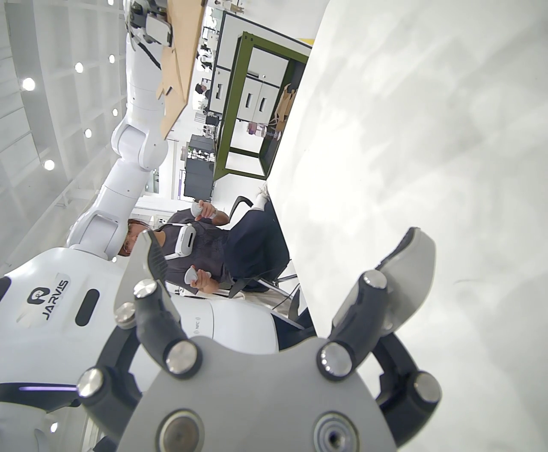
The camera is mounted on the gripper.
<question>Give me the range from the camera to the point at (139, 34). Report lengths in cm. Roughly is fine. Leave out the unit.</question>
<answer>27</answer>
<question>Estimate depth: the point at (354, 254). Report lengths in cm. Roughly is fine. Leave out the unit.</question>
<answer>35</answer>
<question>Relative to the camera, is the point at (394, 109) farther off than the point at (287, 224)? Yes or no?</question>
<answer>No.</answer>
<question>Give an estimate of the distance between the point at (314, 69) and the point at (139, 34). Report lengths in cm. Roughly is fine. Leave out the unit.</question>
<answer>42</answer>
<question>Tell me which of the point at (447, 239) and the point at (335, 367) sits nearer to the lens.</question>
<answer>point at (335, 367)</answer>
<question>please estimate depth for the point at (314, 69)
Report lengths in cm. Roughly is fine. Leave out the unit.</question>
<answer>53</answer>
